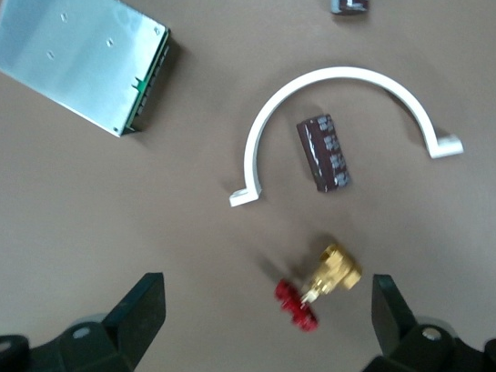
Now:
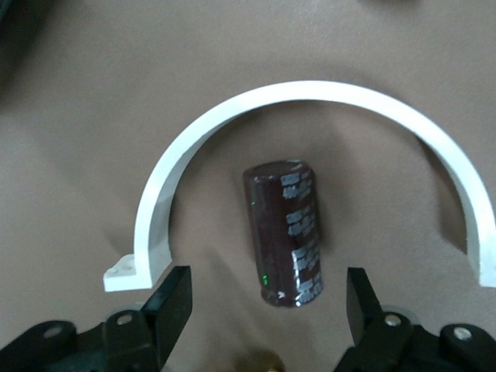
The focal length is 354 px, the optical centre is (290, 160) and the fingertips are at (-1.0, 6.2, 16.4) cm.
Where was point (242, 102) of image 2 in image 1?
[288, 88]
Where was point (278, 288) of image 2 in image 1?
[327, 179]
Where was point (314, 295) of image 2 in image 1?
[346, 182]
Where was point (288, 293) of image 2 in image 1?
[332, 182]
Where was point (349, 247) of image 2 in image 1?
[360, 158]
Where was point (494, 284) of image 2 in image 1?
[438, 153]
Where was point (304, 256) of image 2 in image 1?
[336, 159]
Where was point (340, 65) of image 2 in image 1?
[335, 58]
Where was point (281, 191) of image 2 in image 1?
[319, 126]
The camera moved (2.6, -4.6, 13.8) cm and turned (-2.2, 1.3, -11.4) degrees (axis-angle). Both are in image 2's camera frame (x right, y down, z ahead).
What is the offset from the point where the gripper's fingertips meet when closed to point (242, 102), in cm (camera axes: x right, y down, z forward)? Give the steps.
Same point in image 1: (288, 88)
Lens distortion: small
Corrected for the turn = (288, 88) rotated by (2.2, -1.3, 11.4) degrees = (296, 74)
Parallax in x = 296 − 242 = 54 px
Pixels from centre = 296 − 290 = 6 px
Depth = (focal length × move right − pixels from centre × move ahead) ÷ parallax = (354 × 2.6 − 6 × 13.8) ÷ 54 = (920.4 − 82.8) ÷ 54 = 837.6 ÷ 54 = 15.5 cm
Right of the camera = (x − centre x) × depth ÷ focal length = (242 − 290) × 15.5 ÷ 354 = -2.1 cm
Down from the camera = (y − centre y) × depth ÷ focal length = (102 − 160) × 15.5 ÷ 354 = -2.5 cm
Offset = (right, down, depth) − fingertips = (-2.1, -2.5, 15.5) − (-1.0, 6.2, 16.4) = (-1.1, -8.7, -0.9) cm
Would the fingertips close on that exact spot? no
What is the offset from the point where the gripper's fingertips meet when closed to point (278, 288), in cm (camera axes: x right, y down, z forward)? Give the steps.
Same point in image 1: (327, 179)
Lens distortion: small
Corrected for the turn = (327, 179) rotated by (2.2, -1.3, 11.4) degrees = (316, 172)
Parallax in y = 172 − 288 = -116 px
Pixels from centre = 172 − 160 = 12 px
Depth = (focal length × move down − pixels from centre × move ahead) ÷ parallax = (354 × (-4.6) − 12 × 13.8) ÷ (-116) = (-1628.4 − 165.6) ÷ (-116) = -1794 ÷ (-116) = 15.5 cm
Right of the camera = (x − centre x) × depth ÷ focal length = (278 − 290) × 15.5 ÷ 354 = -0.5 cm
Down from the camera = (y − centre y) × depth ÷ focal length = (288 − 160) × 15.5 ÷ 354 = 5.6 cm
Offset = (right, down, depth) − fingertips = (-0.5, 5.6, 15.5) − (-1.0, 6.2, 16.4) = (0.5, -0.6, -0.9) cm
Would the fingertips close on that exact spot? yes
